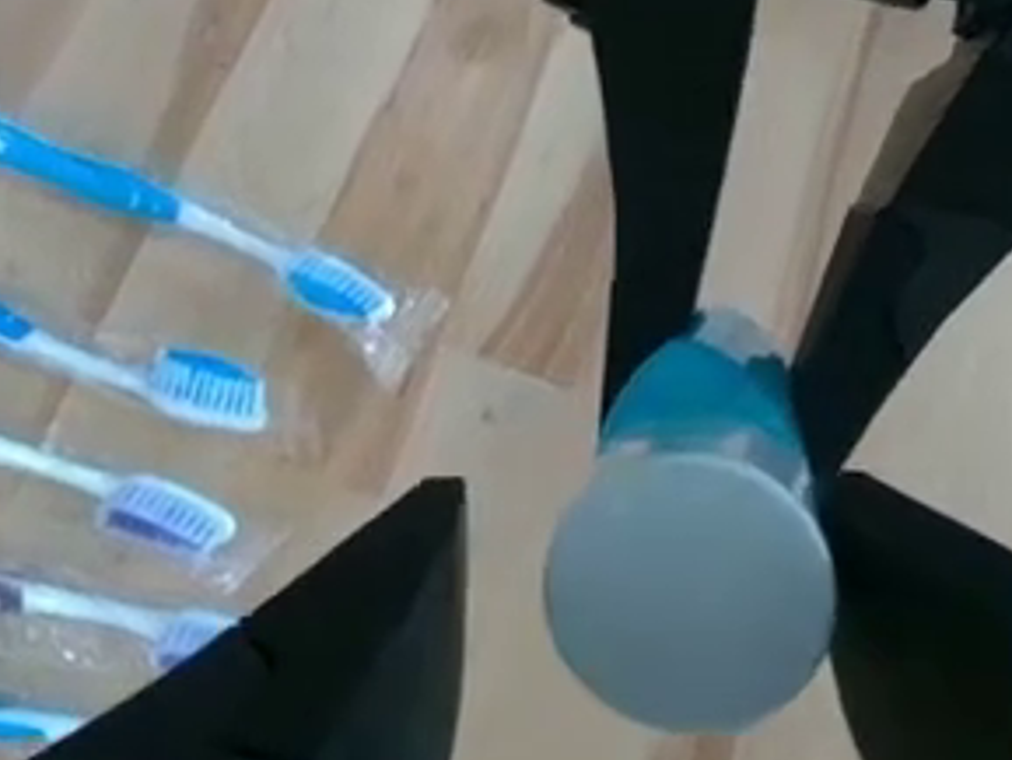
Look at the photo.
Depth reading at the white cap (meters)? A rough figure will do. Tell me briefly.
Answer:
It's about 0.09 m away.
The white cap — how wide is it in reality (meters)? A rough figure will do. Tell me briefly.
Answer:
Looks like 0.02 m.
